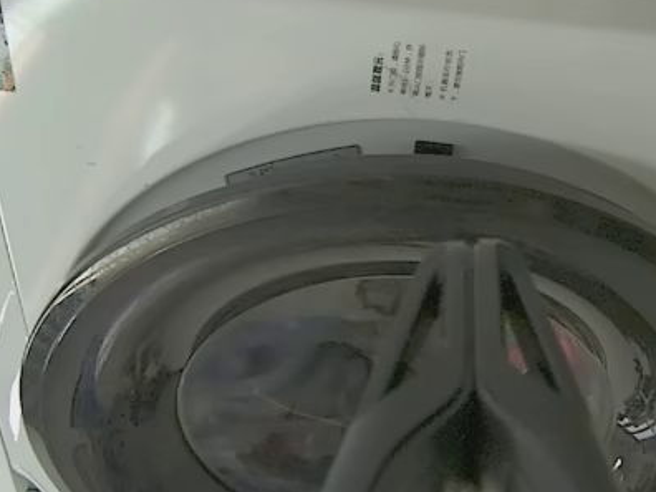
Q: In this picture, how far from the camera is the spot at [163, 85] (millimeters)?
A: 401 mm
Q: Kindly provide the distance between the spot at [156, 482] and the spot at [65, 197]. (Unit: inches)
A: 8.5 in
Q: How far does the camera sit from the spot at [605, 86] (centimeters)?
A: 37.6 cm
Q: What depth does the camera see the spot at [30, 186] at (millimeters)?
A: 455 mm
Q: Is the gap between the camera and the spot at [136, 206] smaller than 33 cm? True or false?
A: false
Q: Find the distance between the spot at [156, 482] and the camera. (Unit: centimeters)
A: 57.3 cm
